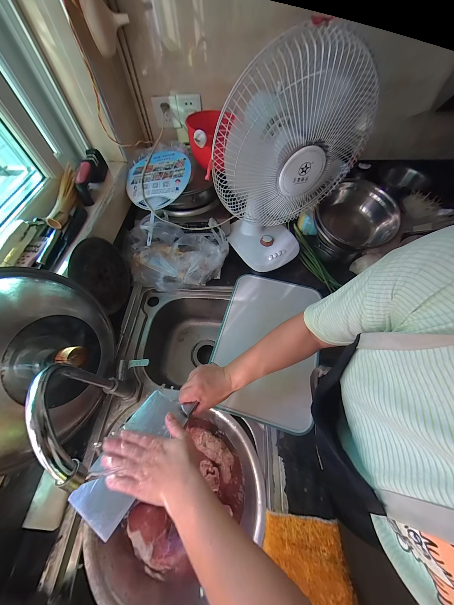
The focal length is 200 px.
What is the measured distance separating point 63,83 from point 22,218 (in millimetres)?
389

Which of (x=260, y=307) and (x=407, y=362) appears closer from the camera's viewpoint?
(x=407, y=362)

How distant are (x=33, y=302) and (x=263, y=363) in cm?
42.5

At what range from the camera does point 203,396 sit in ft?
1.281

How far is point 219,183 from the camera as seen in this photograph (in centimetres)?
41.9

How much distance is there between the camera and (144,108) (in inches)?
28.25

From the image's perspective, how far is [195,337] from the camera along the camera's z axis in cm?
77.2

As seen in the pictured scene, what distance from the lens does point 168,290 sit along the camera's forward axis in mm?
602

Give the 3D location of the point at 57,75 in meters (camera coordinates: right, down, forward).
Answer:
(-0.431, -0.580, 0.521)

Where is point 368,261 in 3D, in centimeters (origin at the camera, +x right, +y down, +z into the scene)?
(45.0, -12.9, 65.0)

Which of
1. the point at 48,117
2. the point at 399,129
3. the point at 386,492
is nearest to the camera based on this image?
the point at 386,492

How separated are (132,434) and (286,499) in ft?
1.086

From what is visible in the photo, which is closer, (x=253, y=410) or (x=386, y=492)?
(x=386, y=492)

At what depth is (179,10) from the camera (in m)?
1.146

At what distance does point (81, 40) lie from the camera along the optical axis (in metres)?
0.479

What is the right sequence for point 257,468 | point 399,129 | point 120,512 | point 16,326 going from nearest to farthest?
point 120,512 → point 16,326 → point 257,468 → point 399,129

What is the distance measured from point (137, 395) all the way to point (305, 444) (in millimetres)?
414

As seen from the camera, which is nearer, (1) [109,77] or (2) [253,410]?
(2) [253,410]

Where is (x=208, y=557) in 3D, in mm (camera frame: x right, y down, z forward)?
(-20, 278, 223)

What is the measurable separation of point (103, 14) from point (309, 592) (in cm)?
122.4

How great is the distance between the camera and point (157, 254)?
24.37 inches

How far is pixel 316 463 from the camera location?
1.422 ft

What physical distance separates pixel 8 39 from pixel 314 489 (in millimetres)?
1211
